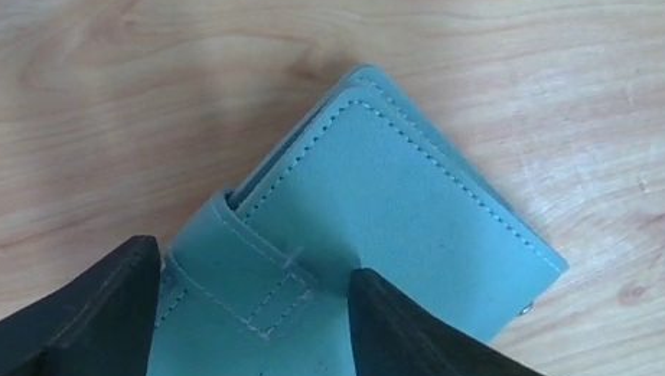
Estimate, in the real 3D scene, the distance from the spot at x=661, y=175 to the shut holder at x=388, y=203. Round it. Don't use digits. Eight centimetres
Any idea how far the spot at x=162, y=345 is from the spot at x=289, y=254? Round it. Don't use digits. Four centimetres
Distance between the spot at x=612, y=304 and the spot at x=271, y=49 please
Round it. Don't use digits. Twelve centimetres
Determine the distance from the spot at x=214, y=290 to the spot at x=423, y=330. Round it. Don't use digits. Six centimetres
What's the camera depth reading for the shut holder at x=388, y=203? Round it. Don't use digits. Fourteen centimetres
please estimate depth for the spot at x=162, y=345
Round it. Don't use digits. Fourteen centimetres
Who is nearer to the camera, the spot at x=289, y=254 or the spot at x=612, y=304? The spot at x=289, y=254
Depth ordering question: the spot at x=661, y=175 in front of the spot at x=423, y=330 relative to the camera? No
